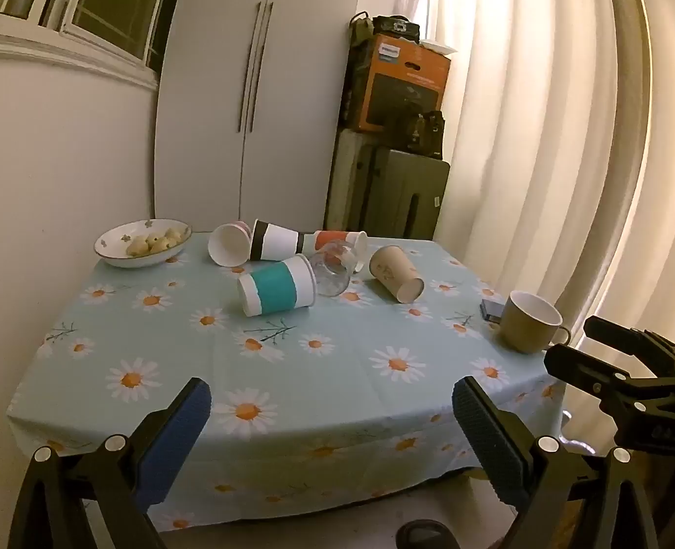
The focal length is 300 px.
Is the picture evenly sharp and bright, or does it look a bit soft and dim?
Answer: It looks a bit soft and dim, with a warm, slightly yellowish cast.
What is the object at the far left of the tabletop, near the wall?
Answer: It is a white patterned bowl with some pale, rounded items in it.
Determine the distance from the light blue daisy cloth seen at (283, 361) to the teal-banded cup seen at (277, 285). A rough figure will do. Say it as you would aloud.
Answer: ninety-eight millimetres
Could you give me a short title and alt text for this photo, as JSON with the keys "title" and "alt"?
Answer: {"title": "Tipped Cups on a Daisy Tablecloth", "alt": "Black robot grippers in front of a table with a daisy-print cloth, holding several cups lying on their sides, a bowl and an upright mug."}
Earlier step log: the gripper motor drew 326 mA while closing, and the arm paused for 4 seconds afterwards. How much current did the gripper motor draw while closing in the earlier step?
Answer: The gripper motor drew 326 mA while closing.
